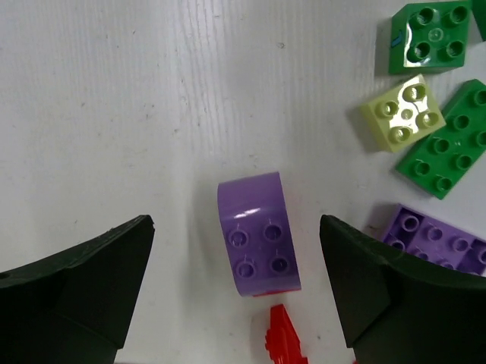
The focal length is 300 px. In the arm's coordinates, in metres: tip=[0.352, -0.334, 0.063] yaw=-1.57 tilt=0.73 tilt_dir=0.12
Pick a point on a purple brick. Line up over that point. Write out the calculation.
Purple brick: pixel (257, 235)
Spot straight below the gripper: (233, 218)
Error right in the image ≈ 0.012 m
Error up in the image ≈ -0.005 m
Image right, in the arm's axes = (cos(yaw), sin(yaw)) = (cos(-1.57), sin(-1.57)) = (0.001, -1.000)
Image up, in the arm's axes = (-sin(yaw), cos(yaw)) = (1.000, 0.001)
Move = error right × image right + error up × image up = 0.012 × (0.001, -1.000) + (-0.005) × (1.000, 0.001) = (-0.005, -0.012) m
Goal = tip + move = (0.352, -0.334) + (-0.005, -0.012) = (0.347, -0.346) m
Length of the move = √((-0.005)² + (-0.012)²) = 0.013 m
Lined up already (within 0.02 m)? 0.013 < 0.02, so yes
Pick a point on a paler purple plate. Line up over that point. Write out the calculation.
Paler purple plate: pixel (433, 239)
Spot straight below the gripper: (233, 218)
Error right in the image ≈ 0.111 m
Error up in the image ≈ -0.019 m
Image right, in the arm's axes = (cos(yaw), sin(yaw)) = (cos(-1.57), sin(-1.57)) = (0.001, -1.000)
Image up, in the arm's axes = (-sin(yaw), cos(yaw)) = (1.000, 0.001)
Move = error right × image right + error up × image up = 0.111 × (0.001, -1.000) + (-0.019) × (1.000, 0.001) = (-0.019, -0.111) m
Goal = tip + move = (0.352, -0.334) + (-0.019, -0.111) = (0.333, -0.445) m
Length of the move = √((-0.019)² + (-0.111)²) = 0.113 m
Lined up already (within 0.02 m)? 0.113 ≥ 0.02, so no
